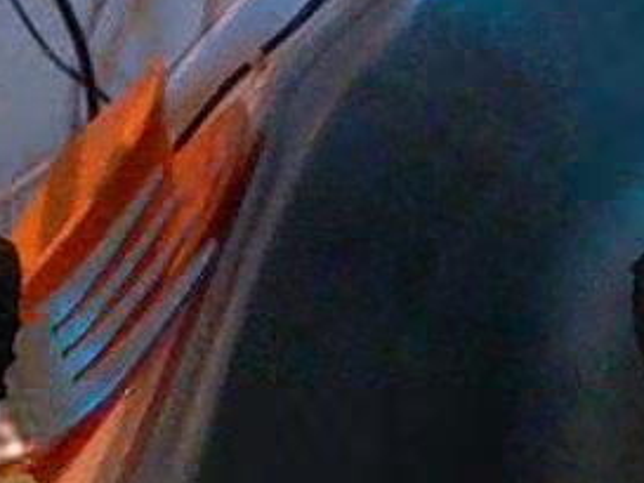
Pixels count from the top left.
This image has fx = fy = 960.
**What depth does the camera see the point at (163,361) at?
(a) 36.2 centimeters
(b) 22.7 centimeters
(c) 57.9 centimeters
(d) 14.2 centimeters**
a

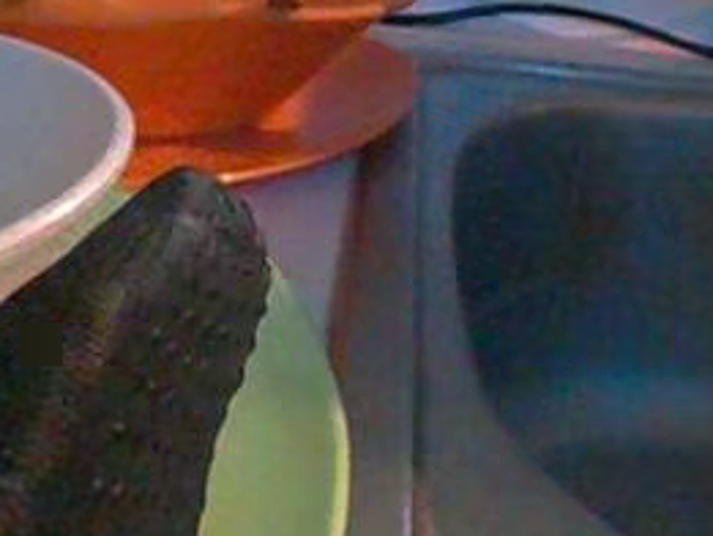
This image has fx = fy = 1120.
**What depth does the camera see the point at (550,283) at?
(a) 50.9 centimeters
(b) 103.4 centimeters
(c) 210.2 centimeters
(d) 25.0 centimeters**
a

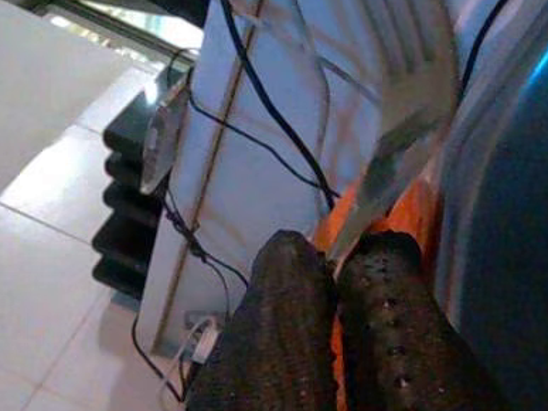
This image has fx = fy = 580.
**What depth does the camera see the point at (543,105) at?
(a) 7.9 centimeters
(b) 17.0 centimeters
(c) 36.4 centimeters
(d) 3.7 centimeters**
c

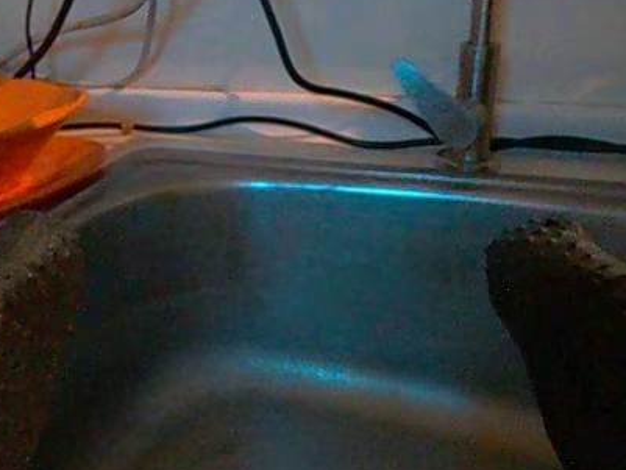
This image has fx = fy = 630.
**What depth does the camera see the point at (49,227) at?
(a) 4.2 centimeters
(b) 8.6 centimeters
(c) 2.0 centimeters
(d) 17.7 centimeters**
b

